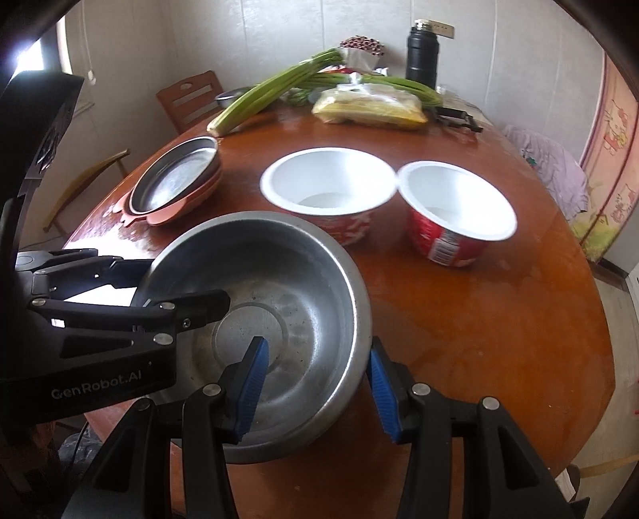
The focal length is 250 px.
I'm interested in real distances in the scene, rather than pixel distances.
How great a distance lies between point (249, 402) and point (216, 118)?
1.667 feet

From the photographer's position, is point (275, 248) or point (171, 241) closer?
point (275, 248)

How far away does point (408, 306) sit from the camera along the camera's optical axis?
0.565 feet

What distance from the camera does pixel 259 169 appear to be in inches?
11.94

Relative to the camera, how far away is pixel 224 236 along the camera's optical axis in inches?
6.04

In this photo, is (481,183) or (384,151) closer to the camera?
(481,183)

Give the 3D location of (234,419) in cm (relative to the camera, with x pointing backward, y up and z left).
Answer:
(-6.6, -4.5, 2.6)

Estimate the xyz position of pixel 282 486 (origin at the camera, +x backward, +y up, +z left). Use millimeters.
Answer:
(-105, -122, 20)

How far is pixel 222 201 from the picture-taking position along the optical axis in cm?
26.5

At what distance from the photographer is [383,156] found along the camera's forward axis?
0.314 meters

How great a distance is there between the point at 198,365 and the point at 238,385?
0.080 metres

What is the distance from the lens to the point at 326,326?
5.69 inches

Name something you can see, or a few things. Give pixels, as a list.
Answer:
- black flask (422, 54)

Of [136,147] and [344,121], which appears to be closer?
[344,121]

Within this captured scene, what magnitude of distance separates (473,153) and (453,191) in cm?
25.2

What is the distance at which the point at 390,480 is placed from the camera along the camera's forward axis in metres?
0.103

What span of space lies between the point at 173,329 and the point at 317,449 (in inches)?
4.09

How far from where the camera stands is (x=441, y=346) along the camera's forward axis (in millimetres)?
152
